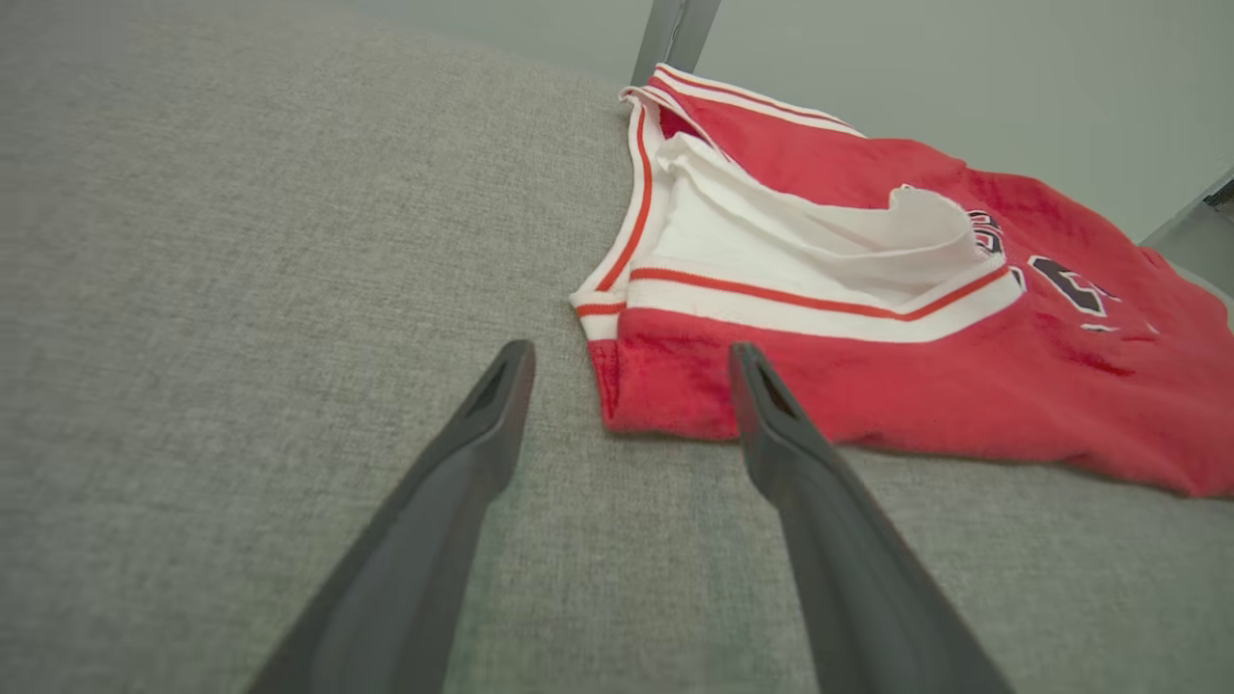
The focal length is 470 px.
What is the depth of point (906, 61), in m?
0.585
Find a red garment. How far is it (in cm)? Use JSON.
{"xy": [867, 394], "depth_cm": 13.8}
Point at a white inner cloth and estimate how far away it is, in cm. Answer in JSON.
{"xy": [771, 242], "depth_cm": 17.0}
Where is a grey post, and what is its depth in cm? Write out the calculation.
Position in the image: (675, 35)
Edge pixels: (643, 33), (701, 50)
Size in pixels = √((701 − 643)² + (50 − 33)²) = 60 px
Physical size ≈ 7.4 cm
Depth = focal length × physical size / size in pixels = 470 × 7.4 / 60 = 58.0 cm
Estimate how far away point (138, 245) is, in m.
0.121
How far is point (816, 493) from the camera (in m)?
0.071
